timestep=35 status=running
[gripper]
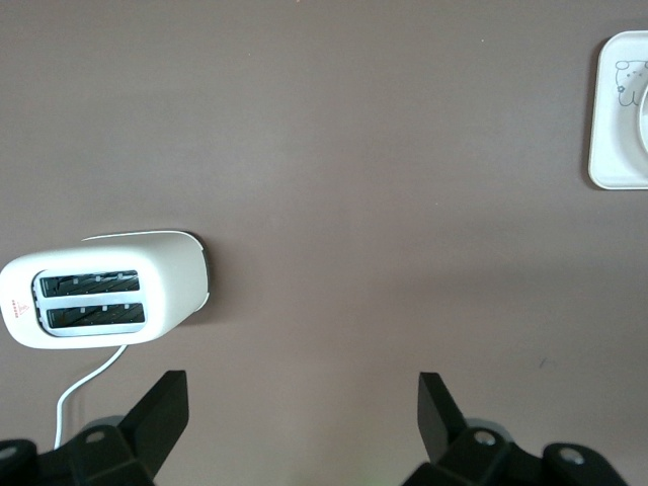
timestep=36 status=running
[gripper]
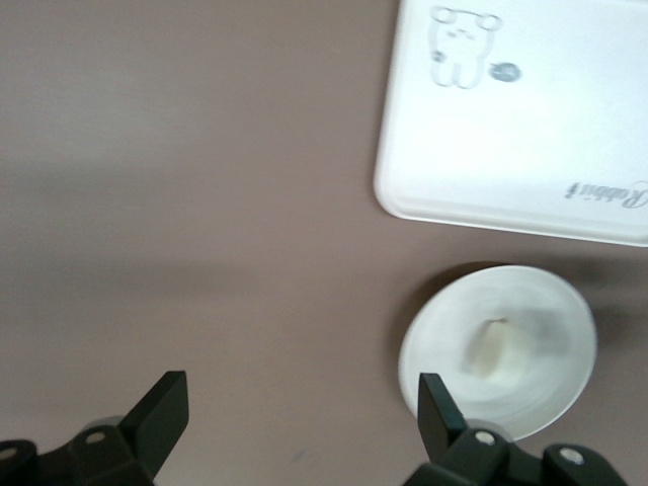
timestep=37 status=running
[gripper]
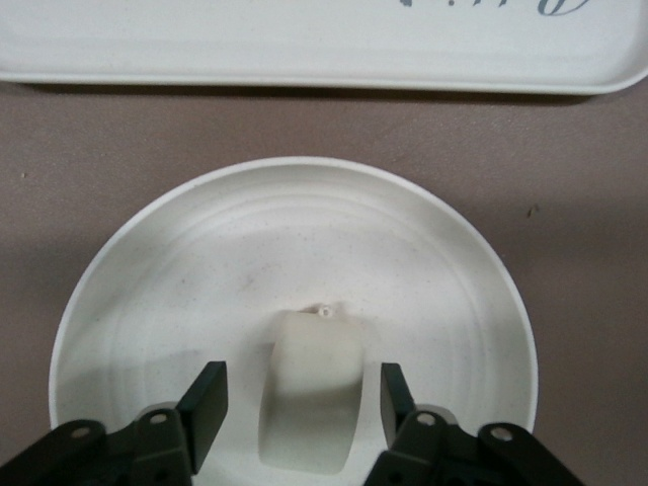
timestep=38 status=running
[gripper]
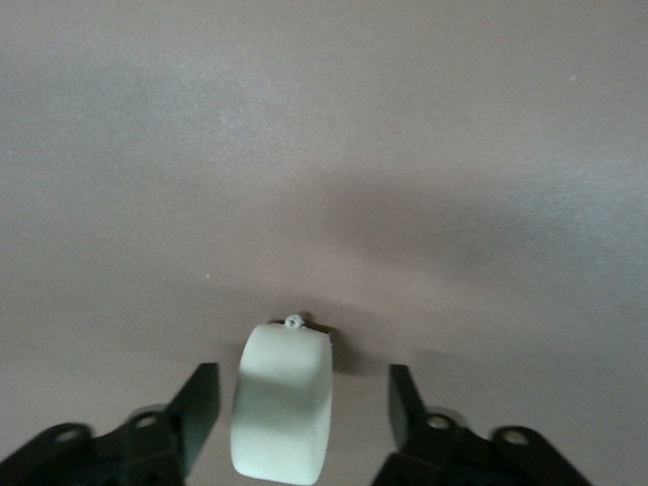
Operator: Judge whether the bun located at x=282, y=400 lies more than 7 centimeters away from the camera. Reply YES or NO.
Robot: YES
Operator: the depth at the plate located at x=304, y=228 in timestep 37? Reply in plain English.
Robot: Relative to the camera, the plate located at x=304, y=228 in timestep 37 sits at a depth of 16.6 centimeters.
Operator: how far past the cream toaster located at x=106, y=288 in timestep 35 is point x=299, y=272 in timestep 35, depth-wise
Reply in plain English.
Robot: Point x=299, y=272 in timestep 35 is more remote from the camera than the cream toaster located at x=106, y=288 in timestep 35 by 12.6 centimeters.
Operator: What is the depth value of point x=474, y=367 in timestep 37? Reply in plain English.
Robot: The picture puts point x=474, y=367 in timestep 37 at a depth of 17.0 centimeters.
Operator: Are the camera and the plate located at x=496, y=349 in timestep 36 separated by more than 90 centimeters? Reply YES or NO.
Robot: NO
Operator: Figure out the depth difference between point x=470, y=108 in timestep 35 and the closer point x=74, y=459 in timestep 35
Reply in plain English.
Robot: Depth-wise, point x=470, y=108 in timestep 35 exceeds point x=74, y=459 in timestep 35 by 48.4 centimeters.
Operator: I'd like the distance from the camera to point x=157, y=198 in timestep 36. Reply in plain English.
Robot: Along the camera's viewing axis, point x=157, y=198 in timestep 36 is 35.6 centimeters out.
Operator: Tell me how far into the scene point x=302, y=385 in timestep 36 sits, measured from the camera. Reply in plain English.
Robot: Relative to the camera, point x=302, y=385 in timestep 36 sits at a depth of 40.9 centimeters.
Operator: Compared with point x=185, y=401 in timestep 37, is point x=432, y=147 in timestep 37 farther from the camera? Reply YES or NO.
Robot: YES
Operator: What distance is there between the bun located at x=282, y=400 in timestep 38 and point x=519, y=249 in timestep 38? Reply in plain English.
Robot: A string stretched from the bun located at x=282, y=400 in timestep 38 to point x=519, y=249 in timestep 38 would measure 10.7 centimeters.
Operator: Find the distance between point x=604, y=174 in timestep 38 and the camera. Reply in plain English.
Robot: Point x=604, y=174 in timestep 38 is at a depth of 14.6 centimeters.
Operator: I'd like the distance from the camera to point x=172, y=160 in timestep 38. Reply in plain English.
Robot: The depth of point x=172, y=160 in timestep 38 is 15.9 centimeters.
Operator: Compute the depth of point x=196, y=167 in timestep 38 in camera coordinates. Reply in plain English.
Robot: Relative to the camera, point x=196, y=167 in timestep 38 sits at a depth of 15.9 centimeters.
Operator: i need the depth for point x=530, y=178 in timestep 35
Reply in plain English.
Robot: Along the camera's viewing axis, point x=530, y=178 in timestep 35 is 59.5 centimeters out.
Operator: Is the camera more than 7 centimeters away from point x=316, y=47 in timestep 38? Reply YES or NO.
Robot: YES
